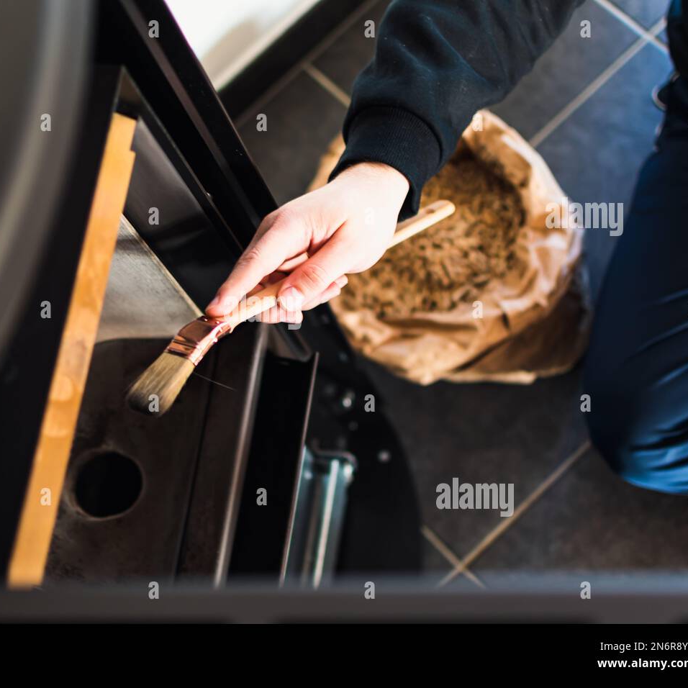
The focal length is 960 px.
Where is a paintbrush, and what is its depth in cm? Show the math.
Location: (213, 329)
Edge pixels: (126, 397), (449, 200)
Size in pixels = √((449 − 126)² + (397 − 200)²) = 378 px
True size ≈ 24.6 cm
Depth = focal length × true size ÷ size in pixels = 960 × 24.6 ÷ 378 = 62.5 cm
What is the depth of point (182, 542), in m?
0.644
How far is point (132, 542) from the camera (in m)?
0.648
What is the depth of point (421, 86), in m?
0.728
